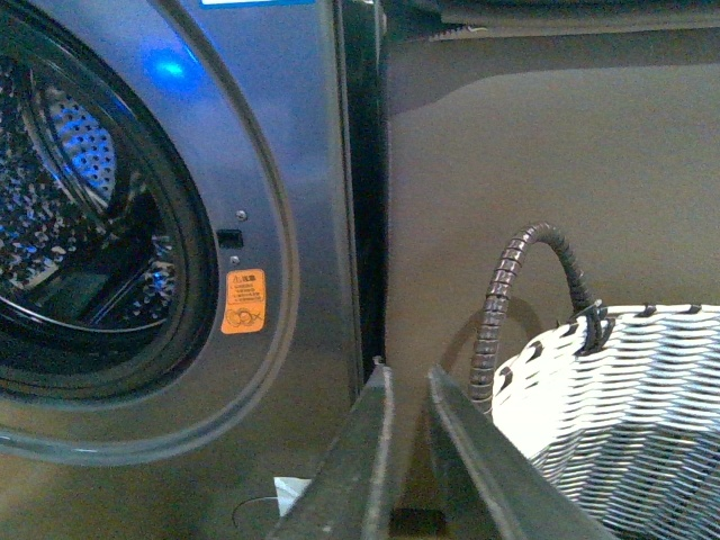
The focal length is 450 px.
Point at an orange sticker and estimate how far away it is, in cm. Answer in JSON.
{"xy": [244, 299], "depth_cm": 35.4}
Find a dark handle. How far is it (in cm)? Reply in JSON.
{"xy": [507, 263], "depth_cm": 21.6}
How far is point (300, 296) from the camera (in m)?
0.345
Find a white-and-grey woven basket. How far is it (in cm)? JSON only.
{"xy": [629, 406], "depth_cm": 35.1}
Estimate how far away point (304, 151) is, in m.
0.285
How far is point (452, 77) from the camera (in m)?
0.278
